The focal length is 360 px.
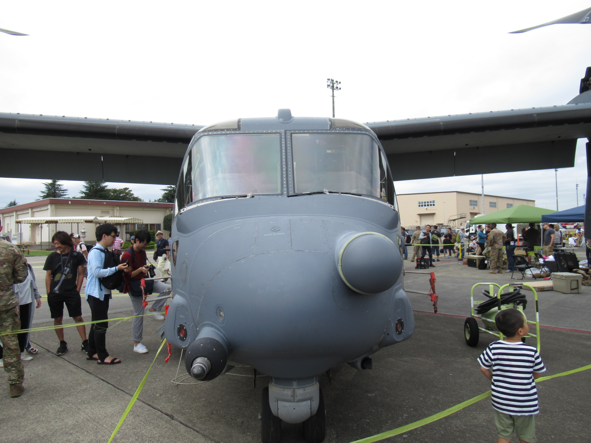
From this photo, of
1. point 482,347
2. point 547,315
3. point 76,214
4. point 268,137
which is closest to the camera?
point 268,137

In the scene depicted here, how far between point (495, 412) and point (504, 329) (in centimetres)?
53

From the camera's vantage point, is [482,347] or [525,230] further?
[525,230]

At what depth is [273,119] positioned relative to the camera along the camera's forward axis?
3.51 m

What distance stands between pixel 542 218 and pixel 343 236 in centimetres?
1372

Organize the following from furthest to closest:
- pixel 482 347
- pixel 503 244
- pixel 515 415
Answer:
pixel 503 244 → pixel 482 347 → pixel 515 415

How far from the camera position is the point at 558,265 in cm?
1066

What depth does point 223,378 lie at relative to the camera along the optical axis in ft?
13.2

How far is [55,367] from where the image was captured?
14.6ft

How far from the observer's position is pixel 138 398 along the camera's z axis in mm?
3557

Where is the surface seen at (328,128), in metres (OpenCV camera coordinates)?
(0.32, -0.89, 3.44)

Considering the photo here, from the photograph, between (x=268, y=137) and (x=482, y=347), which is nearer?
(x=268, y=137)

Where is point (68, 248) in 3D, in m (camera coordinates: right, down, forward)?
(-3.04, 0.37, 4.81)

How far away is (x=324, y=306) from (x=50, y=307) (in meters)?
4.44

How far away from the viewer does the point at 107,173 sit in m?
7.87

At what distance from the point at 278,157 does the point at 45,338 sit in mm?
5100

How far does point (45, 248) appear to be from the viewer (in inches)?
1307

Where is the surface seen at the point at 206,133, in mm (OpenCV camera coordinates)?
(-857, -848, 3449)

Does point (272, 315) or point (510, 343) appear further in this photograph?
point (510, 343)

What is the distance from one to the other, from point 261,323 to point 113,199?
6702 centimetres

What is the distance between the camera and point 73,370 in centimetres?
432

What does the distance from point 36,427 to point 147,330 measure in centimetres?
321

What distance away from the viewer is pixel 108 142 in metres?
6.46
